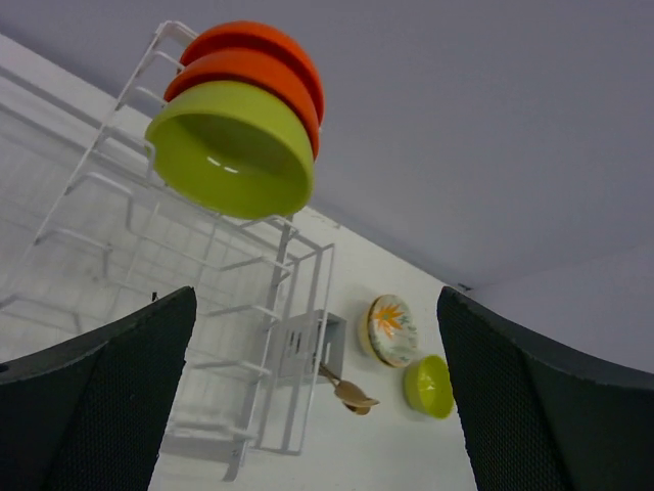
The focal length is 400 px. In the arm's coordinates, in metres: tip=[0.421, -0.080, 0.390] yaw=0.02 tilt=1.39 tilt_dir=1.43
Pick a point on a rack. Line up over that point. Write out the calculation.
Rack: at (98, 239)
Going straight down, the gripper lands at: (72, 403)
Offset right in the image: about -0.021 m, after correcting for the viewing angle (in raw pixels, the point is right of the landing spot)
Offset up in the image: about 0.175 m
Image right, in the arm's axes = (cos(yaw), sin(yaw)) = (cos(0.02), sin(0.02)) = (1.000, 0.020)
Image up, in the arm's axes = (-sin(yaw), cos(yaw)) = (-0.020, 1.000)
Move = offset right * image right + offset up * image up = -0.021 * (1.000, 0.020) + 0.175 * (-0.020, 1.000) = (-0.025, 0.175) m
Target = tip + move = (0.421, -0.080) + (-0.025, 0.175) = (0.396, 0.095) m
Distance to move = sqrt((-0.025)^2 + 0.175^2) = 0.177 m
Already lined up (within 0.02 m)? 0.177 >= 0.02, so no
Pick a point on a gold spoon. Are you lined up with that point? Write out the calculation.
Gold spoon: at (345, 391)
Going straight down, the gripper lands at: (72, 403)
Offset right in the image: about 0.231 m
Offset up in the image: about 0.018 m
Image right, in the arm's axes = (cos(yaw), sin(yaw)) = (cos(0.02), sin(0.02)) = (1.000, 0.020)
Image up, in the arm's axes = (-sin(yaw), cos(yaw)) = (-0.020, 1.000)
Move = offset right * image right + offset up * image up = 0.231 * (1.000, 0.020) + 0.018 * (-0.020, 1.000) = (0.231, 0.023) m
Target = tip + move = (0.421, -0.080) + (0.231, 0.023) = (0.652, -0.057) m
Distance to move = sqrt(0.231^2 + 0.023^2) = 0.232 m
Lined up (within 0.02 m)? 0.232 >= 0.02, so no
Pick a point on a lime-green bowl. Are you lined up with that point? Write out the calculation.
Lime-green bowl: at (232, 147)
Going straight down, the gripper lands at: (72, 403)
Offset right in the image: about 0.005 m
Offset up in the image: about 0.152 m
Image right, in the arm's axes = (cos(yaw), sin(yaw)) = (cos(0.02), sin(0.02)) = (1.000, 0.020)
Image up, in the arm's axes = (-sin(yaw), cos(yaw)) = (-0.020, 1.000)
Move = offset right * image right + offset up * image up = 0.005 * (1.000, 0.020) + 0.152 * (-0.020, 1.000) = (0.002, 0.152) m
Target = tip + move = (0.421, -0.080) + (0.002, 0.152) = (0.423, 0.072) m
Distance to move = sqrt(0.002^2 + 0.152^2) = 0.152 m
Lined up (within 0.02 m)? 0.152 >= 0.02, so no
